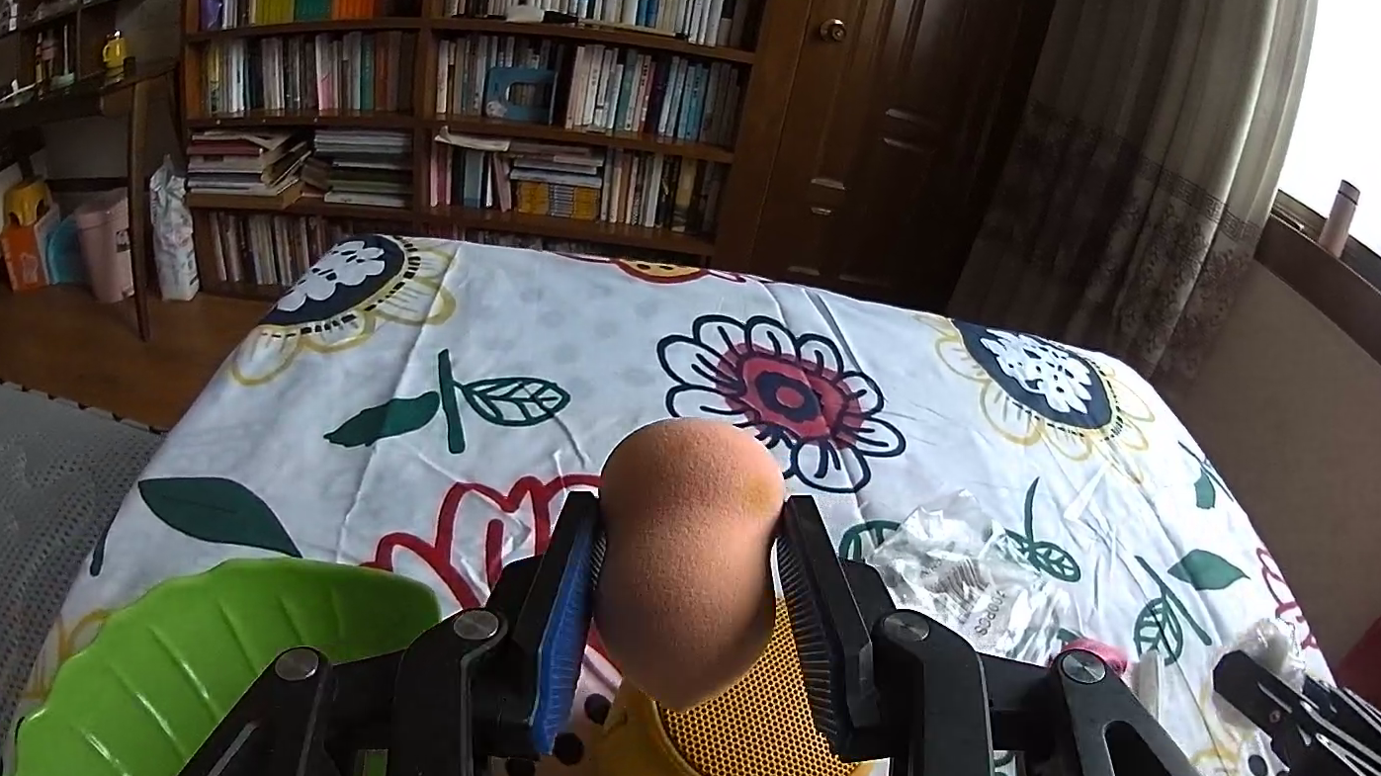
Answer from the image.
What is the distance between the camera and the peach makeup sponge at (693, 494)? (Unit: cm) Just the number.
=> 10.0
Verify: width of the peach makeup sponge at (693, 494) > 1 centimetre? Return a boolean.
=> true
